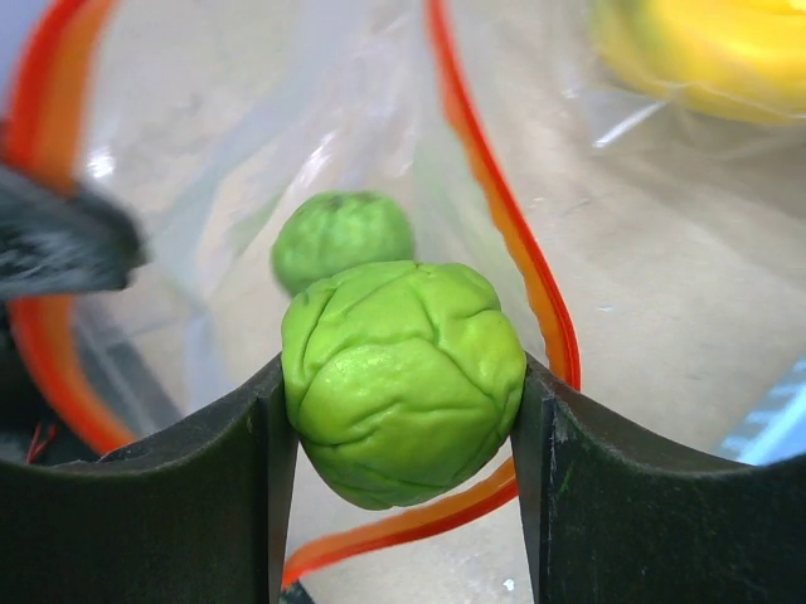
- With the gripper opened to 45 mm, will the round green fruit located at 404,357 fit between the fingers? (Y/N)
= N.
